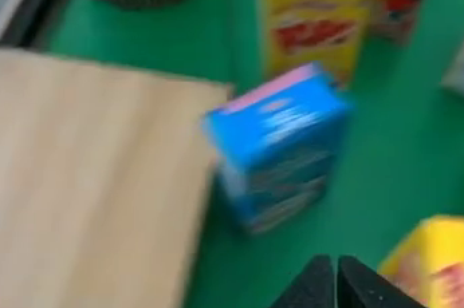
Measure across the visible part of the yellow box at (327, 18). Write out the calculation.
Actual span ≈ 7.4 cm
Opposite edges: (260, 18), (366, 18)
Span in pixels = 366 - 260 = 106 px
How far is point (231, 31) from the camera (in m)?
0.411
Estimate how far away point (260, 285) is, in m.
0.320
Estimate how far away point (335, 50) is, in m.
0.335
